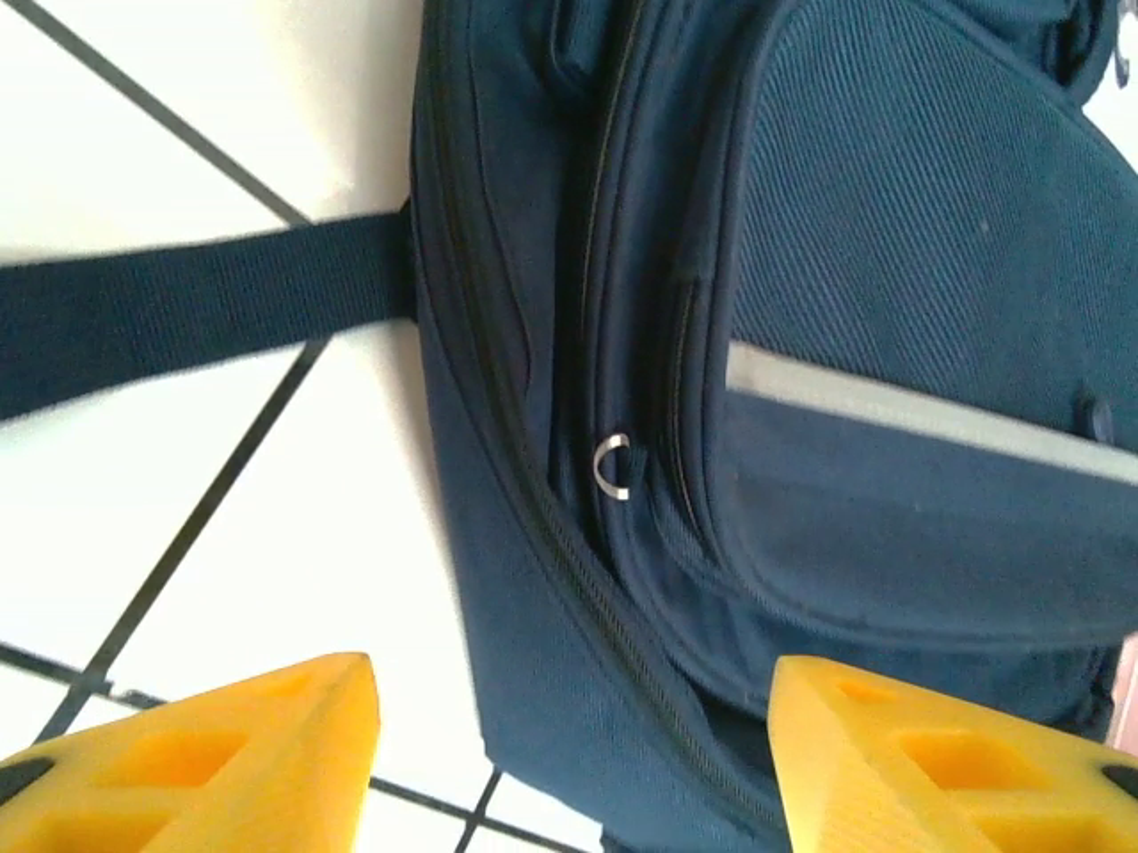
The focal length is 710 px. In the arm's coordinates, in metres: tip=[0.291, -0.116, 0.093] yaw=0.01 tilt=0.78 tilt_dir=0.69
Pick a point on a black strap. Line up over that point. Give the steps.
Black strap: pixel (178, 320)
Where the gripper would land: (347, 578)
Error right in the picture ≈ -0.034 m
Error up in the picture ≈ 0.055 m
Picture right, in the arm's axes = (cos(yaw), sin(yaw)) = (cos(0.01), sin(0.01)) = (1.000, 0.010)
Picture up, in the arm's axes = (-sin(yaw), cos(yaw)) = (-0.010, 1.000)
Move = error right × picture right + error up × picture up = -0.034 × (1.000, 0.010) + 0.055 × (-0.010, 1.000) = (-0.035, 0.055) m
Goal = tip + move = (0.291, -0.116) + (-0.035, 0.055) = (0.256, -0.061) m
Distance to move = √((-0.035)² + 0.055²) = 0.065 m
Lined up already (within 0.02 m)? 0.065 ≥ 0.02, so no
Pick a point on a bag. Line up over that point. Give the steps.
Bag: pixel (889, 320)
Where the gripper would land: (347, 578)
Error right in the picture ≈ 0.116 m
Error up in the picture ≈ 0.062 m
Picture right, in the arm's axes = (cos(yaw), sin(yaw)) = (cos(0.01), sin(0.01)) = (1.000, 0.010)
Picture up, in the arm's axes = (-sin(yaw), cos(yaw)) = (-0.010, 1.000)
Move = error right × picture right + error up × picture up = 0.116 × (1.000, 0.010) + 0.062 × (-0.010, 1.000) = (0.115, 0.063) m
Goal = tip + move = (0.291, -0.116) + (0.115, 0.063) = (0.406, -0.053) m
Distance to move = √(0.115² + 0.063²) = 0.131 m
Lined up already (within 0.02 m)? 0.131 ≥ 0.02, so no
